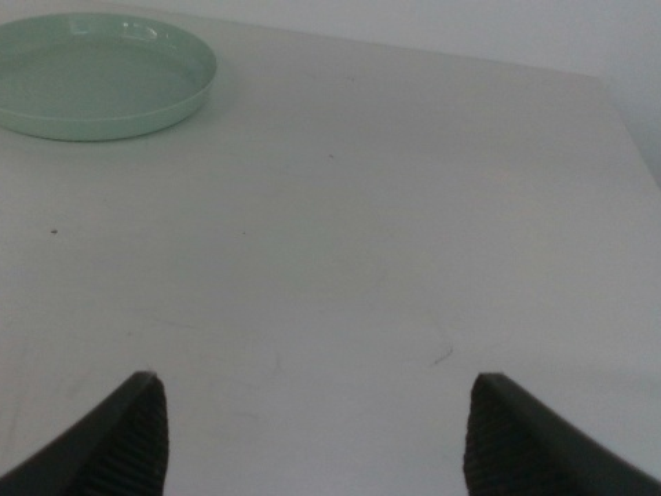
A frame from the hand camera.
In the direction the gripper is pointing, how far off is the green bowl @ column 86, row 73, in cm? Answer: 39.9 cm.
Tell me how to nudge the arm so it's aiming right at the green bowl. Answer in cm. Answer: 16.5 cm left; 2.9 cm up.
